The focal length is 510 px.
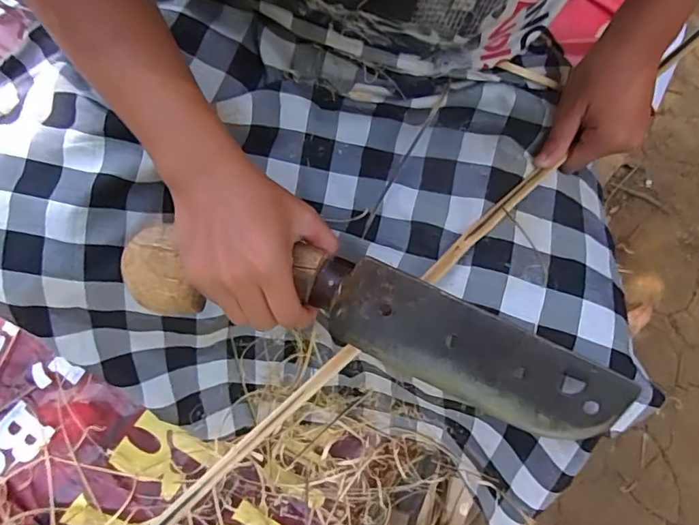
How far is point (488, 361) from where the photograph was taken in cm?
36.9

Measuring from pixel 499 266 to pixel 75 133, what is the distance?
13.38 inches

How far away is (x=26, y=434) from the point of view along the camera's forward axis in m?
0.56

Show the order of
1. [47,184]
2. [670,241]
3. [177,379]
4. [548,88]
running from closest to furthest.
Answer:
[47,184]
[548,88]
[177,379]
[670,241]

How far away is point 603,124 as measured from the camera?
0.41 m

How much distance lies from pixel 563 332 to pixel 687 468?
0.91 meters

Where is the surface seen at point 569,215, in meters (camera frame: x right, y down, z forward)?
(0.181, -0.038, 0.423)

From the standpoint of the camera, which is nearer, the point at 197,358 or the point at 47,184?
the point at 47,184

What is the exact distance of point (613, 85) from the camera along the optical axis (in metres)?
0.41

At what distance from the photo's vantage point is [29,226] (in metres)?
0.39

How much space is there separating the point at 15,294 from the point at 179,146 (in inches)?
7.40

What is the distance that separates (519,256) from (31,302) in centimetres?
38.5

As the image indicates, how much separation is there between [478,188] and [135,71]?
0.27 m

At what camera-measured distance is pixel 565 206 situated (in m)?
0.43

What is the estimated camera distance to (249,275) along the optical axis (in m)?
0.33

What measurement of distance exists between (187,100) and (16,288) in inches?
8.00

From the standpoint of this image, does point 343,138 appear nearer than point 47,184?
No

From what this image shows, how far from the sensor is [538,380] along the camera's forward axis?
1.196 feet

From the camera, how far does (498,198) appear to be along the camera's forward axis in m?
0.42

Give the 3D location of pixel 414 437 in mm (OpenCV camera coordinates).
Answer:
(70, 188, 551)

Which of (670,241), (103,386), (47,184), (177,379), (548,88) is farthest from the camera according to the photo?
(670,241)

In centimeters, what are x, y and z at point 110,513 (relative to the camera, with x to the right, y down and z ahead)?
(-24.6, 25.7, 52.7)
